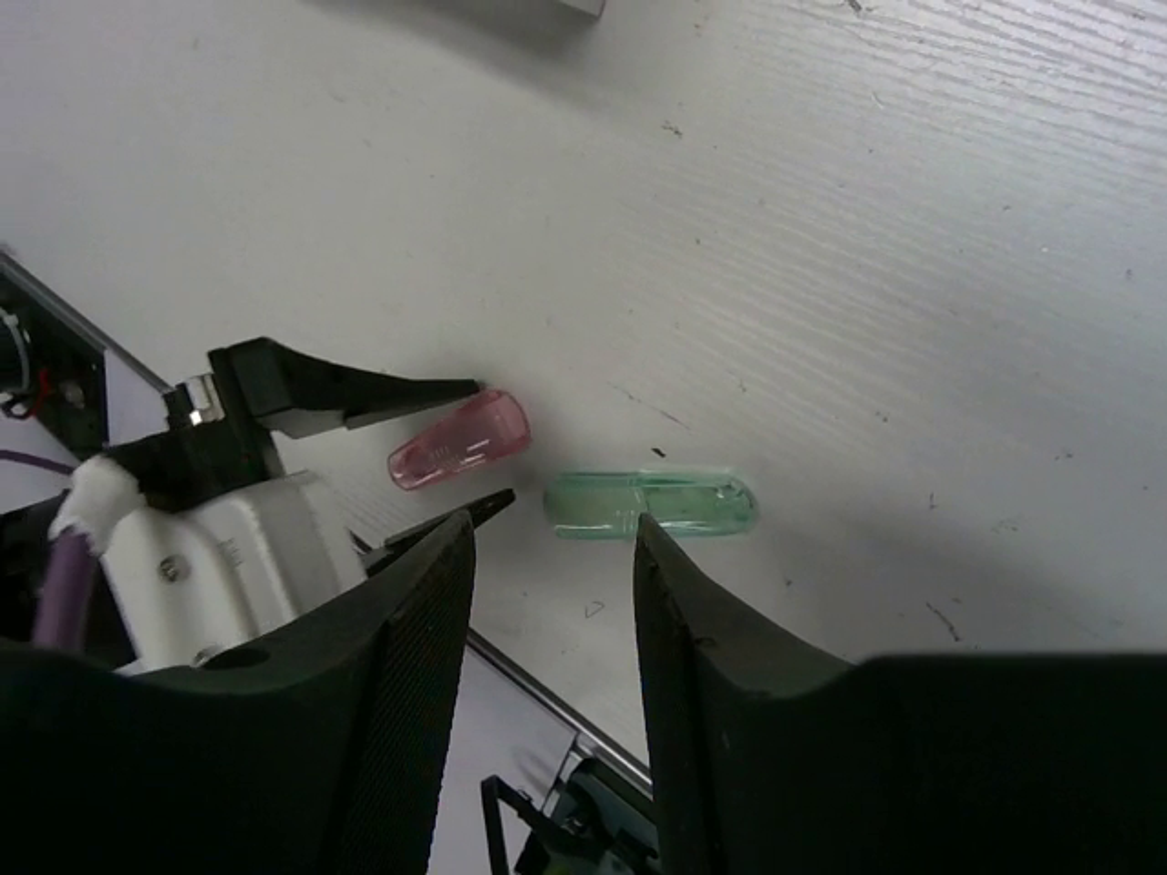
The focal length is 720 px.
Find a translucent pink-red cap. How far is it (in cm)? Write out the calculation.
Location: (487, 429)
Edges: (447, 416), (467, 469)
Span in pixels = sqrt((467 - 447)^2 + (469 - 416)^2) = 57 px
Real span ≈ 2.5 cm
Depth = focal length * real span / span in pixels = 720 * 2.5 / 57 = 31.6 cm
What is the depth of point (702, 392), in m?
0.255
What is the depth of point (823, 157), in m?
0.213
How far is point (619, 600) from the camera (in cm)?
30.3
